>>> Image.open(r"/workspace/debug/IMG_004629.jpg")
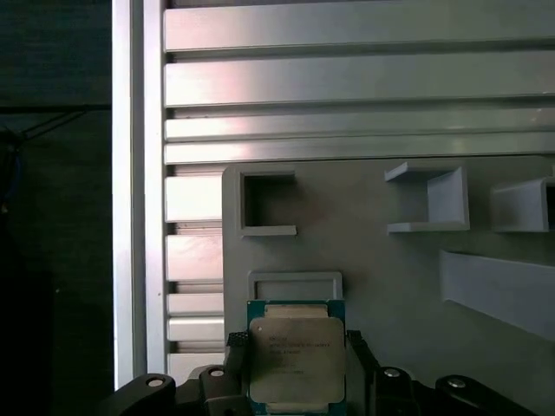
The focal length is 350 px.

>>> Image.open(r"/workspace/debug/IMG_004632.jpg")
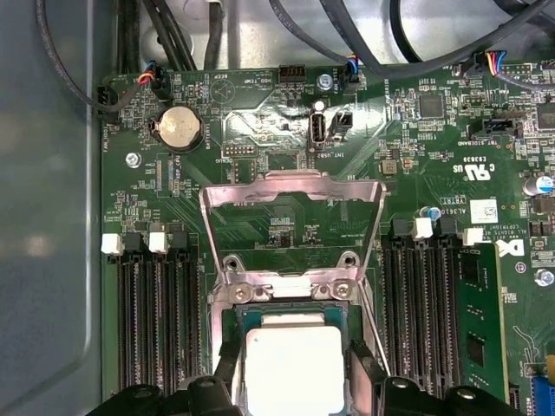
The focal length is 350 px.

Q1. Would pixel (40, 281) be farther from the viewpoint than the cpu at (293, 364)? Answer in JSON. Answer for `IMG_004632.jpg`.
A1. {"answer": false}

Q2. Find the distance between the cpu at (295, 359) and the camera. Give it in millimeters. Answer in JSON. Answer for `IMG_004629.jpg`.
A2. {"answer_mm": 152}

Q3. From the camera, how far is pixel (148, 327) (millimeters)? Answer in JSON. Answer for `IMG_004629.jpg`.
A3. {"answer_mm": 232}

